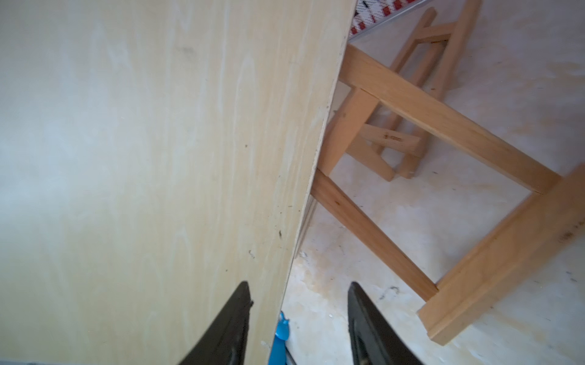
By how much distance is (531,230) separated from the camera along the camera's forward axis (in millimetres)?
164

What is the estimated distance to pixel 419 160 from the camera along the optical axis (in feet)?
1.053

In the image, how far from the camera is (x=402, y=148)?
1.014ft

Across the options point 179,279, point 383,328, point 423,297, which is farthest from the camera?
point 423,297

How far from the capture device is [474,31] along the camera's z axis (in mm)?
327

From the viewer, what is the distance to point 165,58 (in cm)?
10.4

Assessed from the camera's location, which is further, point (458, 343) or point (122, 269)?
point (458, 343)

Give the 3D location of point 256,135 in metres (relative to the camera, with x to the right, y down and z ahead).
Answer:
(-0.025, -0.027, 0.134)

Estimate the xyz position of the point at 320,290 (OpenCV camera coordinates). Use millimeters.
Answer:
(50, 193, 383)

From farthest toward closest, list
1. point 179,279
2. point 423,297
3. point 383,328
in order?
point 423,297 > point 179,279 > point 383,328

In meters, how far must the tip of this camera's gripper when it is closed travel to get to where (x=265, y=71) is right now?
0.113

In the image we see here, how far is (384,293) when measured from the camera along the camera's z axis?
0.297 m

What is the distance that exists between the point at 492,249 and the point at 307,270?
0.306 meters

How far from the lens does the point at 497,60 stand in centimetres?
28.8

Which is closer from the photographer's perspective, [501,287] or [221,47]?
[221,47]

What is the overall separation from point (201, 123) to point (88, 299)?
14.7 centimetres

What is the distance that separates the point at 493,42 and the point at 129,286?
50.7 cm

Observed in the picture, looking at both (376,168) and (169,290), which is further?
(376,168)

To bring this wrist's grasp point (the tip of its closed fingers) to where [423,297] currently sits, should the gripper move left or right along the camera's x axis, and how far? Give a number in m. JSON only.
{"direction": "right", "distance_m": 0.132}

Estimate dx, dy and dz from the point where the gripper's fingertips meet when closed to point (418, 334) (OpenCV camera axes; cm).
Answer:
(15.2, 12.7, 15.6)

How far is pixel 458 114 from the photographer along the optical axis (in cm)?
14.7

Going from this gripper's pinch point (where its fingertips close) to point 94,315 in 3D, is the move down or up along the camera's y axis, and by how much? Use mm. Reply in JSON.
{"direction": "down", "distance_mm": 45}

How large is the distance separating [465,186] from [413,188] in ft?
0.210

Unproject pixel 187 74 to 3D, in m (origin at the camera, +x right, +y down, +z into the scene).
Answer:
(-0.058, -0.054, 0.111)

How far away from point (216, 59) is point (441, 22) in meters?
0.467

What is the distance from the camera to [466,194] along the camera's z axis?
26.1cm

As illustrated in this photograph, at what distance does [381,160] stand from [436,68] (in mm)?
192
